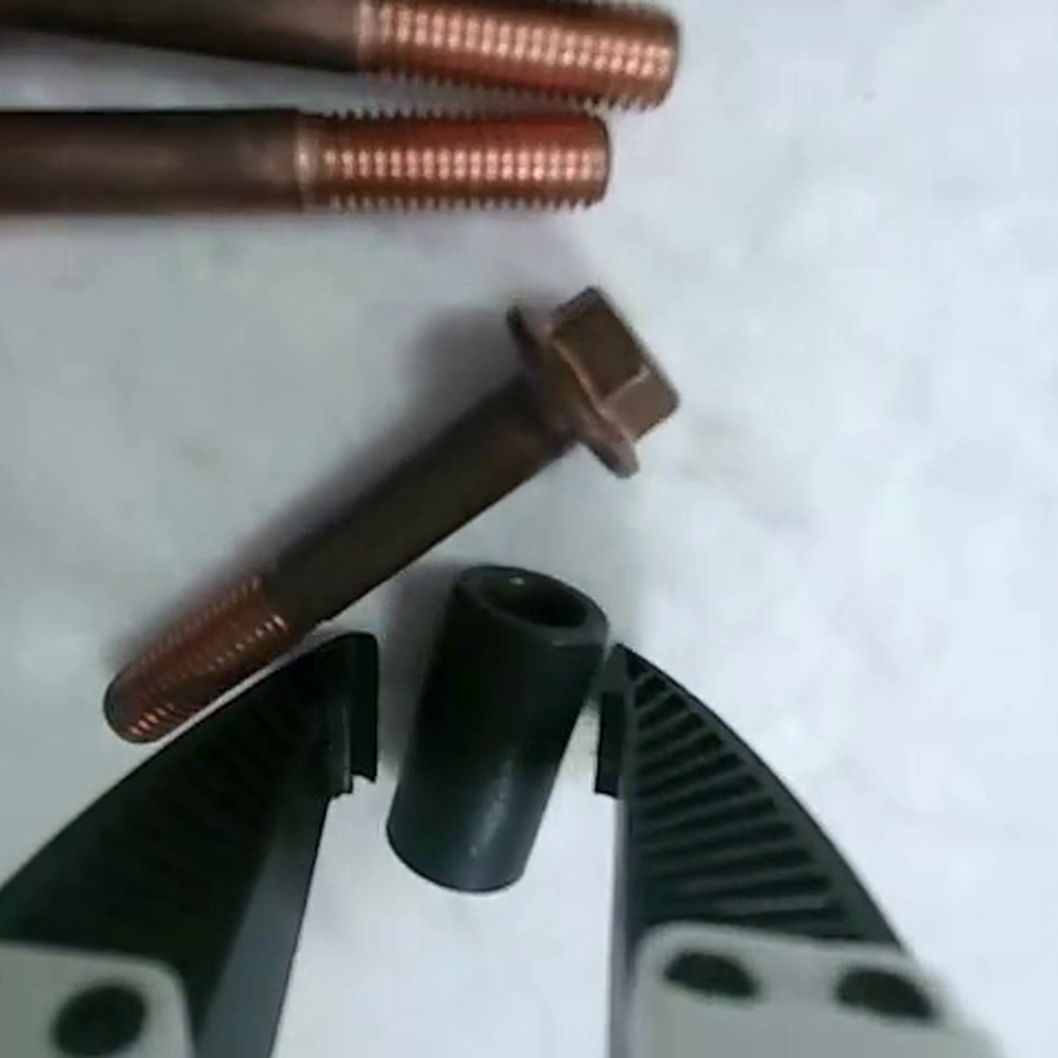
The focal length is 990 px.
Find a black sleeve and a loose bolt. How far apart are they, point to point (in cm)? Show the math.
Black sleeve: pixel (499, 730), depth ~ 11.9 cm
Loose bolt: pixel (402, 519), depth ~ 11.6 cm
Gap across the image ~ 2.8 cm
Depth gap = 11.9 - 11.6 = 0.3 cm
Total distance = sqrt(gap across the image**2 + depth gap**2) = sqrt(2.8**2 + 0.3**2) = 2.8 cm
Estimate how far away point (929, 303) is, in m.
0.110
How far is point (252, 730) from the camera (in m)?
0.112
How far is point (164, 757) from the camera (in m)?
0.106
